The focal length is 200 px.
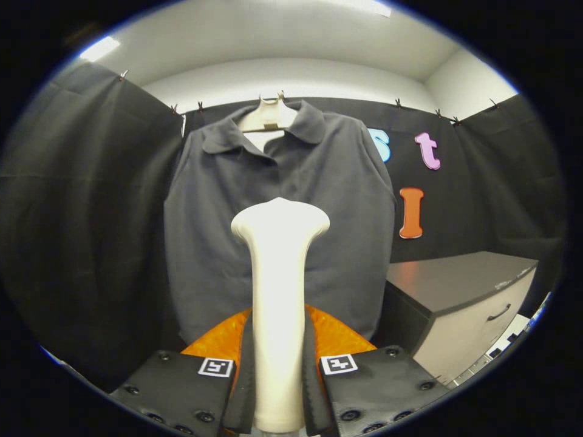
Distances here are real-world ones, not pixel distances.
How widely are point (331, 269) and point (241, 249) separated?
0.163 m

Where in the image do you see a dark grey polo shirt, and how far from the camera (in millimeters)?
(279, 179), 356 millimeters

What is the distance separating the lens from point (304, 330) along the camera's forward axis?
3.92 inches

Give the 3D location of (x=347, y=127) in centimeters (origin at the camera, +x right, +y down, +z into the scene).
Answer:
(12.6, -22.9, 38.4)

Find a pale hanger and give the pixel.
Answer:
(268, 115)

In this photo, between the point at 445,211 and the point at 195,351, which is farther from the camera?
the point at 445,211

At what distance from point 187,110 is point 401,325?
184.6 centimetres

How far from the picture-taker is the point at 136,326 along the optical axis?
57.4 centimetres

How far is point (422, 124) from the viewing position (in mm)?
1058

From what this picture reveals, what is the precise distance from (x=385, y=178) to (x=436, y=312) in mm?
282

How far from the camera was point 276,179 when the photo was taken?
0.356 metres

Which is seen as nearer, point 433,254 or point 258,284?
point 258,284

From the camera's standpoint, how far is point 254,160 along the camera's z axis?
35.7 centimetres

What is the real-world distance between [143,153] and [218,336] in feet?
3.581

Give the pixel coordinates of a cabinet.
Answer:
(467, 303)

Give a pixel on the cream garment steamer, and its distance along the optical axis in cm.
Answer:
(278, 291), 11.7 cm

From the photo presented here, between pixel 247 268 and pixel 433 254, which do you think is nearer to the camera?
pixel 247 268

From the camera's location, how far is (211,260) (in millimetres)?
338

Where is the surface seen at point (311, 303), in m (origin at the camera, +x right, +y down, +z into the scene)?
(0.038, 0.173, 0.322)

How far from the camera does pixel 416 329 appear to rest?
0.235 m

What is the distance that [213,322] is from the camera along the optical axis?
312 mm
